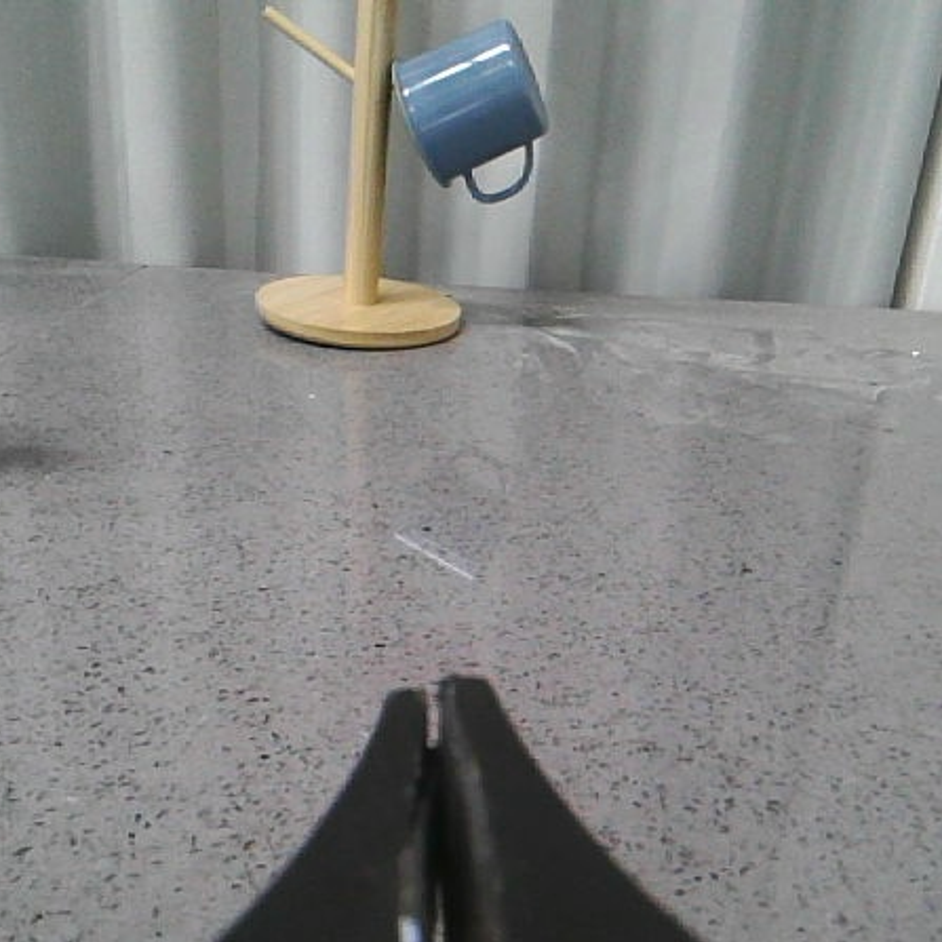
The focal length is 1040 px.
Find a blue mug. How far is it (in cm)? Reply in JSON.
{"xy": [468, 95], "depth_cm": 55.5}
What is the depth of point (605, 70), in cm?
74.5
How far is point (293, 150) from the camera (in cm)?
76.0
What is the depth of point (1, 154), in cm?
75.4
